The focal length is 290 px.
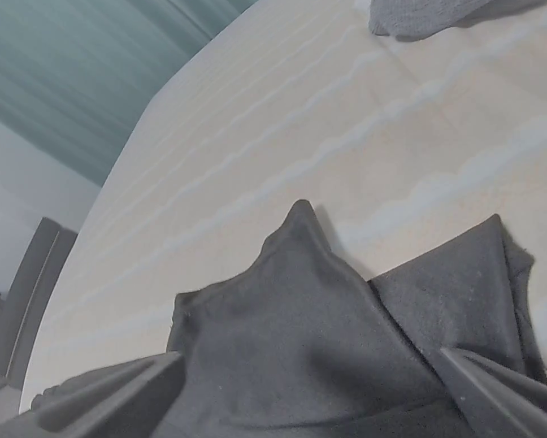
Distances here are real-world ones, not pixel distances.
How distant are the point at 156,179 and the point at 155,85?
1343 millimetres

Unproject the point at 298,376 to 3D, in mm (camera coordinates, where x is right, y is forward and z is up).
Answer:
(11, 133, -77)

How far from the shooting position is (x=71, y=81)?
1498 mm

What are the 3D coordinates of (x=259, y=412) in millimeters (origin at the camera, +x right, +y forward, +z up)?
(-9, 136, -100)

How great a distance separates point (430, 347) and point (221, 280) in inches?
6.16

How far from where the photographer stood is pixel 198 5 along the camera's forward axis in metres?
1.166

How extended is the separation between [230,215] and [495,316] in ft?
0.687

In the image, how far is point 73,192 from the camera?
2.126 m

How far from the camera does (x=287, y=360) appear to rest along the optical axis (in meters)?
0.142

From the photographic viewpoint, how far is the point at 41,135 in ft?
6.039

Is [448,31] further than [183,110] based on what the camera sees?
No

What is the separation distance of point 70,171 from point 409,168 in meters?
2.722

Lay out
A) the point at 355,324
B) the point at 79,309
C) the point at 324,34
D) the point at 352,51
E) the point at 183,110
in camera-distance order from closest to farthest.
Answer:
the point at 355,324 → the point at 352,51 → the point at 324,34 → the point at 79,309 → the point at 183,110

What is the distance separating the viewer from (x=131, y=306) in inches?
12.14

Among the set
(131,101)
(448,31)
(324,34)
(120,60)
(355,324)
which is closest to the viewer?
(355,324)

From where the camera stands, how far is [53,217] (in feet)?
6.462

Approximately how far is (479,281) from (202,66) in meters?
0.884

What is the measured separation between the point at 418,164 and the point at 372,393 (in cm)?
11.7

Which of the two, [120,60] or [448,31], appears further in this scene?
[120,60]

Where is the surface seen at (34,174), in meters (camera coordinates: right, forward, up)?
(-1.839, 1.900, 0.325)

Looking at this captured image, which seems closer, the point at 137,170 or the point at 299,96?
the point at 299,96

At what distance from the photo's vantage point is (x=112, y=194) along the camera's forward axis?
71.7cm

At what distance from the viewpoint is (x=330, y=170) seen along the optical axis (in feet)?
0.640
